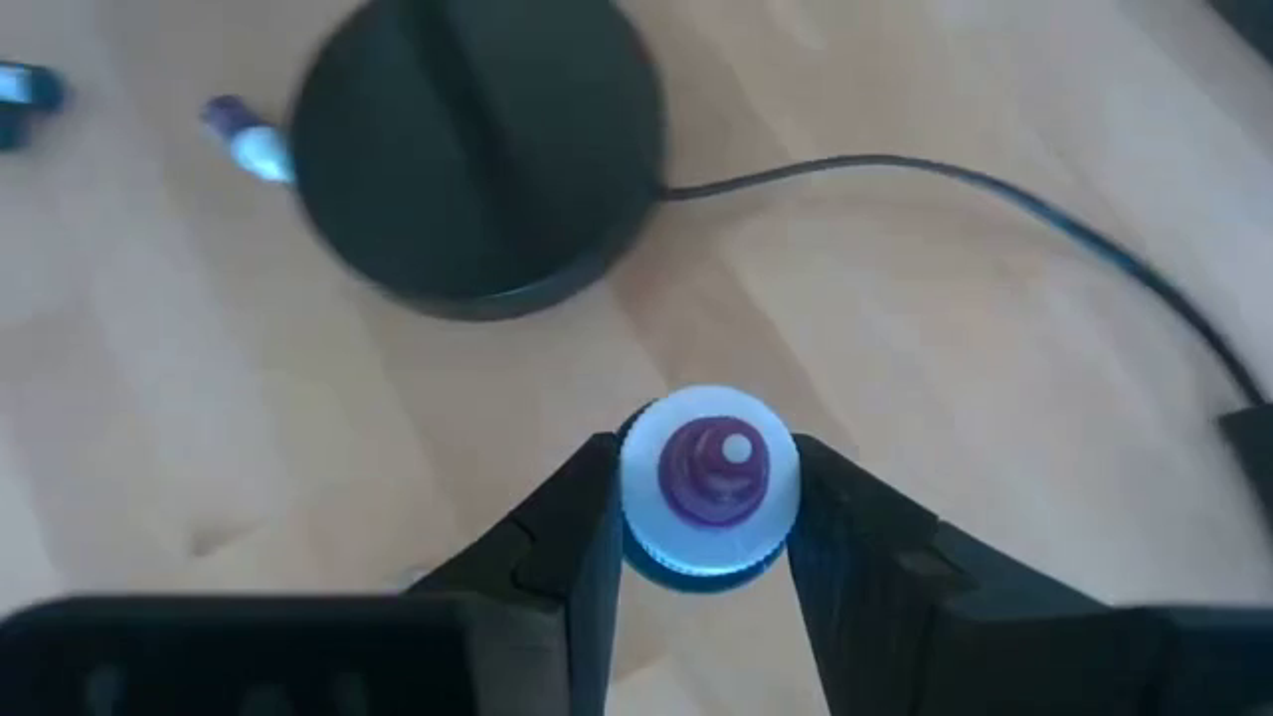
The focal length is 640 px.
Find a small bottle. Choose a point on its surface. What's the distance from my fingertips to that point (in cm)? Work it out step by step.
Where the fingertips would meet: at (698, 465), depth: about 10.9 cm
Small bottle: at (253, 140), depth: about 26.4 cm
Ahead = object depth - fingertip depth = 26.4 - 10.9 = 15.5 cm
Right of the fingertips: about -17.0 cm
Down from the fingertips: about -10.9 cm
Straight-line distance = sqrt(ahead^2 + right^2 + down^2) = sqrt(15.5^2 + (-17.0)^2 + (-10.9)^2) = 25.5 cm
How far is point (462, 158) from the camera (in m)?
0.246
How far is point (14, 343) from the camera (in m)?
0.267
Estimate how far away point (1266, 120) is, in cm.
26.2
